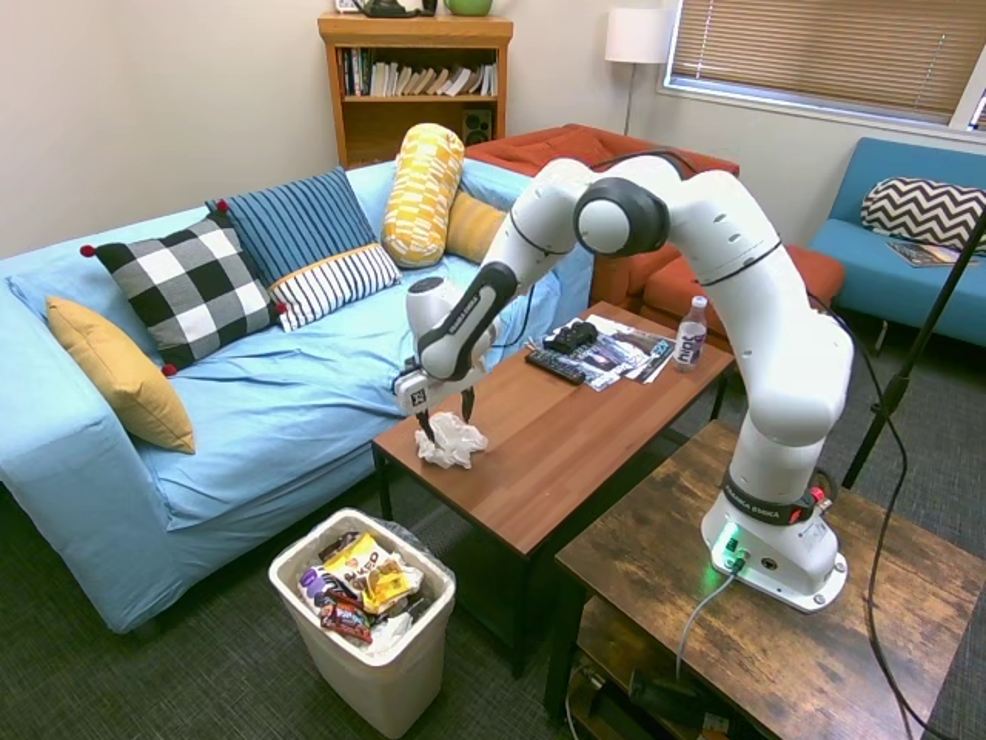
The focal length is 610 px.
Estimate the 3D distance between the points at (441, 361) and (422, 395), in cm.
19.7
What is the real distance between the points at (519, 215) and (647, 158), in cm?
19.4
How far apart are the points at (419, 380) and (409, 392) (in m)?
0.03
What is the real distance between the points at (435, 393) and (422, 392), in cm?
3.0
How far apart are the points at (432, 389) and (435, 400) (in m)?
0.03
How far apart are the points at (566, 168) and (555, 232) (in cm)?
8.7
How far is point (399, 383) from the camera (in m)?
1.17
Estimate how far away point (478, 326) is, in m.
0.97
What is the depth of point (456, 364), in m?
1.01
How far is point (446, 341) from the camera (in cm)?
100.1
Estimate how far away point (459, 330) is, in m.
0.98
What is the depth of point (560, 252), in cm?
91.4
